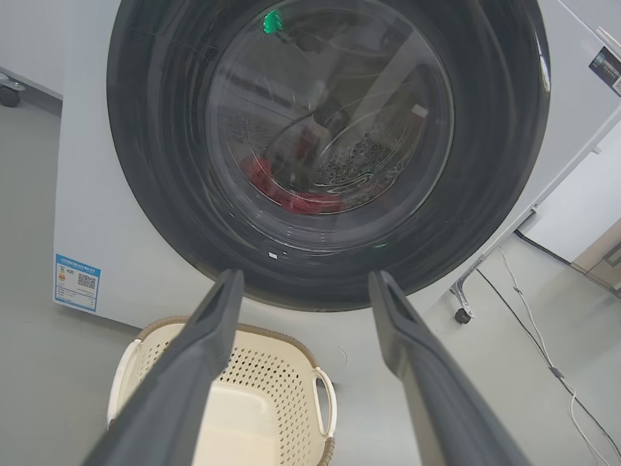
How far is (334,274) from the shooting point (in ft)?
1.452

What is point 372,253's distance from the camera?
441 millimetres

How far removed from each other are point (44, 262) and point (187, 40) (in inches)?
17.03

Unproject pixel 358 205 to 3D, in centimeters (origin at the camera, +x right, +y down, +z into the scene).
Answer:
(7.0, -4.0, 46.2)

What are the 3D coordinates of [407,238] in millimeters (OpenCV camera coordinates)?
(133, 7, 428)

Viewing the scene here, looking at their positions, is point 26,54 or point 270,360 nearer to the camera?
point 270,360

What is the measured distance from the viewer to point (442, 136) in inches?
15.28

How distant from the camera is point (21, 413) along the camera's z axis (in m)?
0.363

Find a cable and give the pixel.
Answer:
(557,373)

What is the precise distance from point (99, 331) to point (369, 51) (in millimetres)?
552

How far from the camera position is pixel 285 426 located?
0.451 metres

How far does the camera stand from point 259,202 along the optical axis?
0.441 meters

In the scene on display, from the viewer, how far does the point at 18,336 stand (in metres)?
0.414

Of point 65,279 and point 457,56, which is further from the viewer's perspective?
point 65,279

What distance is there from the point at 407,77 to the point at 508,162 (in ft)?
0.501

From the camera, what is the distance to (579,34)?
0.307 m

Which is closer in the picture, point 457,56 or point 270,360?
point 457,56

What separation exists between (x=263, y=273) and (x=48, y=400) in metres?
0.327
